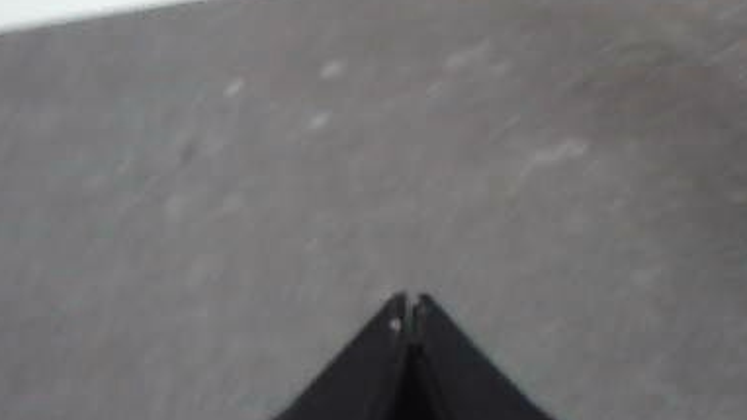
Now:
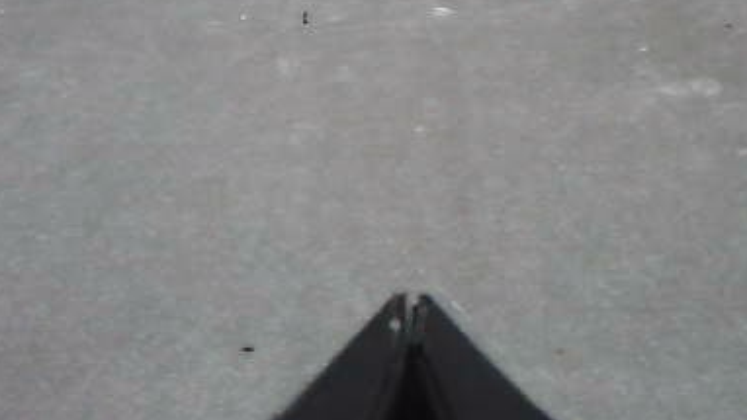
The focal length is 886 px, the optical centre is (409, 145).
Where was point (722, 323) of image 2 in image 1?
[620, 379]
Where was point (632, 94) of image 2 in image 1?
[508, 168]
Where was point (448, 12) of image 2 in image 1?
[325, 121]
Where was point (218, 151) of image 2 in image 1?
[117, 310]
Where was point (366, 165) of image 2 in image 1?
[266, 293]
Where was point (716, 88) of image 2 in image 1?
[584, 147]
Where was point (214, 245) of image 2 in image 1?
[125, 410]
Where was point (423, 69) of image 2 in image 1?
[309, 183]
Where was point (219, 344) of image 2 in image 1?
out of view
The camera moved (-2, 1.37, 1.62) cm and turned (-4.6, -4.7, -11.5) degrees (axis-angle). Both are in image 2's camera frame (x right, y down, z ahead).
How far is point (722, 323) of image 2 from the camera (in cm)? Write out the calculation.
In image 1: (620, 379)
Lens distortion: small
Corrected for the turn = (620, 379) rotated by (4.6, 4.7, 11.5) degrees = (649, 353)
Parallax in x = 649 - 722 = -73 px
Pixels from centre = 649 - 409 = 240 px
Depth = (focal length · move right - pixels from centre · move ahead) / parallax = (886 · (-2) - 240 · 1.62) / (-73) = (-1772 - 388.8) / (-73) = -2160.8 / (-73) = 29.6 cm
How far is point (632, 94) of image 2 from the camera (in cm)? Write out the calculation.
In image 1: (508, 168)
Lens distortion: small
Corrected for the turn = (508, 168) rotated by (4.6, 4.7, 11.5) degrees = (582, 124)
Parallax in x = 582 - 632 = -50 px
Pixels from centre = 582 - 409 = 173 px
Depth = (focal length · move right - pixels from centre · move ahead) / parallax = (886 · (-2) - 173 · 1.62) / (-50) = (-1772 - 280.26) / (-50) = -2052.26 / (-50) = 41.0 cm
